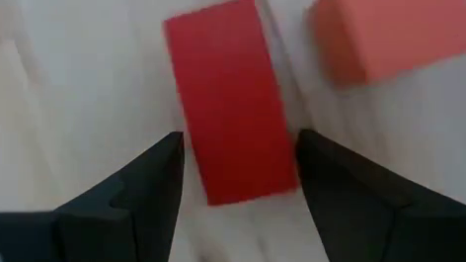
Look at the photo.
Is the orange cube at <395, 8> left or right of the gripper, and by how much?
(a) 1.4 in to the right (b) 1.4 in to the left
a
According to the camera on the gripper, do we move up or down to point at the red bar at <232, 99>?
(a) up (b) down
a
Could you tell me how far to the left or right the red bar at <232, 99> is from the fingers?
0.2 in to the left
